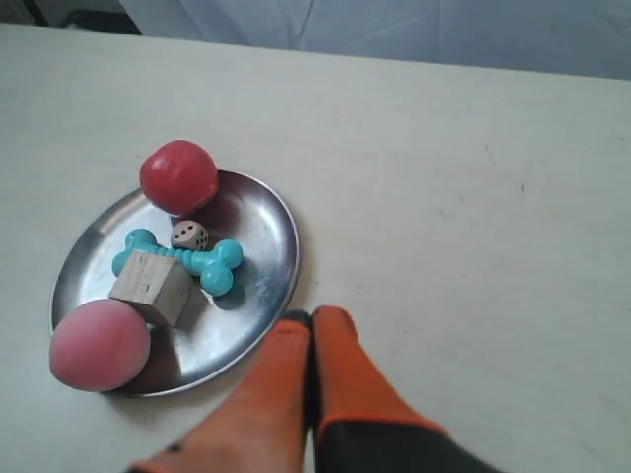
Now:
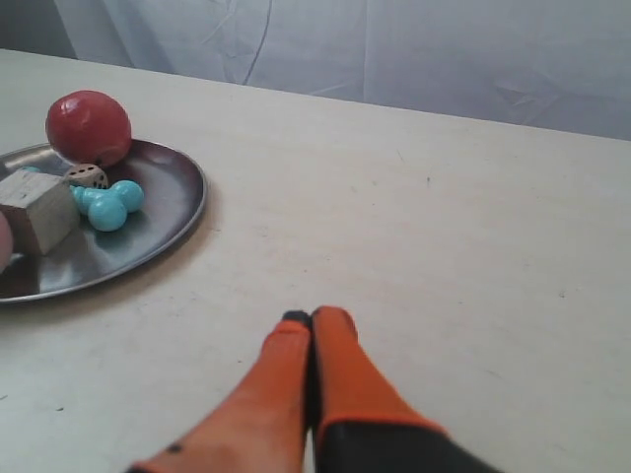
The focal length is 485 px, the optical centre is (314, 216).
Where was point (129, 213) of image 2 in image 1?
[234, 270]
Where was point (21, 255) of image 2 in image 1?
[153, 326]
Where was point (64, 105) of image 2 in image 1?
[155, 165]
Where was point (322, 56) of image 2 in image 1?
out of view
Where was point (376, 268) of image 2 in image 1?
[473, 324]
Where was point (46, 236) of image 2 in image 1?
[172, 312]
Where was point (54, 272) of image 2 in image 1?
[188, 346]
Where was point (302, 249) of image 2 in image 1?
[398, 302]
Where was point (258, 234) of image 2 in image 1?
[354, 283]
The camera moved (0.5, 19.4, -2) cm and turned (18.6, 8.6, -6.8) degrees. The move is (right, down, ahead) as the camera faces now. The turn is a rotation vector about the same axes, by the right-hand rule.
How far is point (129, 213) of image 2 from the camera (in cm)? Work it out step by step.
Match in image 1: (234, 270)
Lens distortion: small
Without the rotation = (234, 270) rotated by (-18.6, -8.6, 6.8) degrees = (128, 431)
Shift in y = 431 - 213 = 218 px
Pixels from centre = 431 - 216 = 215 px
Depth = (focal length * move down - pixels from centre * move ahead) / shift = (485 * 19.4 - 215 * (-2)) / 218 = (9409 - (-430)) / 218 = 9839 / 218 = 45.1 cm
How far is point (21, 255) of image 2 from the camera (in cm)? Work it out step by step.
Match in image 1: (153, 326)
Lens distortion: small
Without the rotation = (153, 326) rotated by (-18.6, -8.6, 6.8) degrees = (11, 497)
Shift in y = 497 - 255 = 242 px
Pixels from centre = 497 - 216 = 281 px
Depth = (focal length * move down - pixels from centre * move ahead) / shift = (485 * 19.4 - 281 * (-2)) / 242 = (9409 - (-562)) / 242 = 9971 / 242 = 41.2 cm
